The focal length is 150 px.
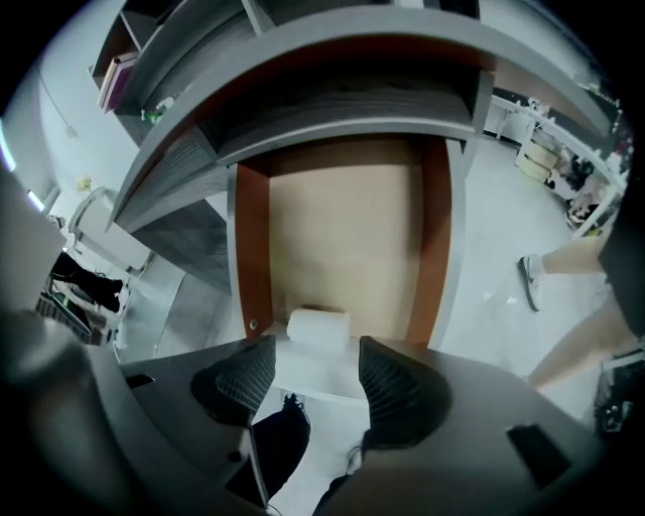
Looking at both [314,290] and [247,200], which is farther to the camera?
[314,290]

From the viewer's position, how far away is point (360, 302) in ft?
0.496

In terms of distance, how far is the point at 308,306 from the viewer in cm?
16.8

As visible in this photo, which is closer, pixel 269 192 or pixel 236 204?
pixel 236 204

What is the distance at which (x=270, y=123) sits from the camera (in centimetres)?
8.0

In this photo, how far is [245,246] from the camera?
0.435 feet

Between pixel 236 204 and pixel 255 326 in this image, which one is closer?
pixel 236 204

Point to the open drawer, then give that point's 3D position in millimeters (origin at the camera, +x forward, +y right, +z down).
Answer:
(338, 232), at (144, 17, -27)

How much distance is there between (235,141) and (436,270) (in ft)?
0.591

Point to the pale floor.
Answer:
(484,232)

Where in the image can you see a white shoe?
(531,282)

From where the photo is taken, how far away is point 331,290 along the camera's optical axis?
157 mm

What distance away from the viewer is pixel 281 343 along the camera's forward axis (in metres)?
0.151

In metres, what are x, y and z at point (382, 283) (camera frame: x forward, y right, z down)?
(0.142, 0.060, 0.022)

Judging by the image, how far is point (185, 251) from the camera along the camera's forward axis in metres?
0.530

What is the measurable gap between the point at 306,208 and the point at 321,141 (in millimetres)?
71

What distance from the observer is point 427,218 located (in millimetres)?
112

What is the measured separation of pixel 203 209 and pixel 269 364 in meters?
0.745

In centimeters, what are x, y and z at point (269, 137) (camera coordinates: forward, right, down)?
(8.2, -3.4, -8.2)

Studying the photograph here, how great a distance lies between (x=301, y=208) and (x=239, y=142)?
8.1cm
